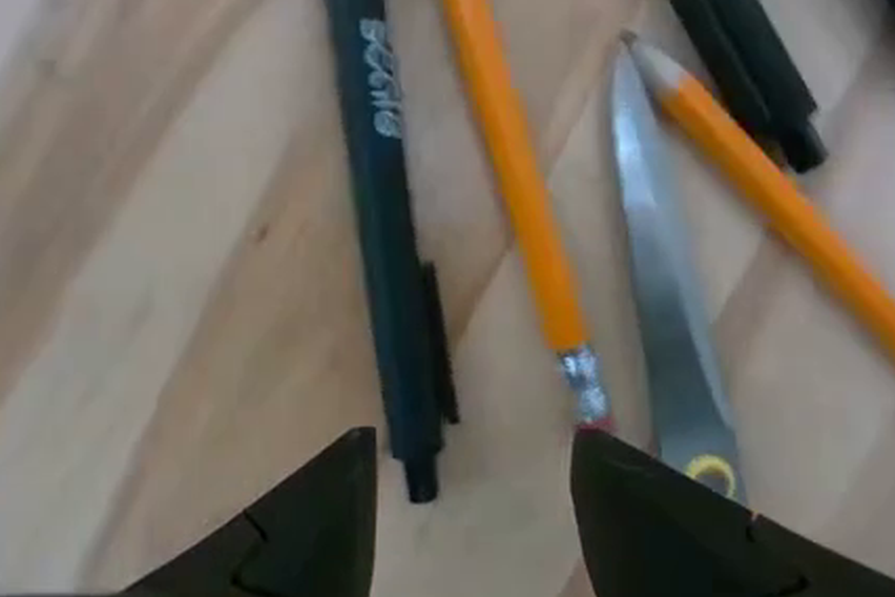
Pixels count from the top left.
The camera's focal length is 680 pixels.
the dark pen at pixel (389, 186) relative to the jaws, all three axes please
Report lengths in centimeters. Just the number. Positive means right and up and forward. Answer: -1.5, +3.9, +2.8
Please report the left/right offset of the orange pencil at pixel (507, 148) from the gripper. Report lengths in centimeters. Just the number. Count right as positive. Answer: +0.7
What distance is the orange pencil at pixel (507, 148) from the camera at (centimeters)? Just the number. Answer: 12.6
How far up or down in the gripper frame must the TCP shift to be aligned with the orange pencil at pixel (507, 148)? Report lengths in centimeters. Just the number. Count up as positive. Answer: +4.5
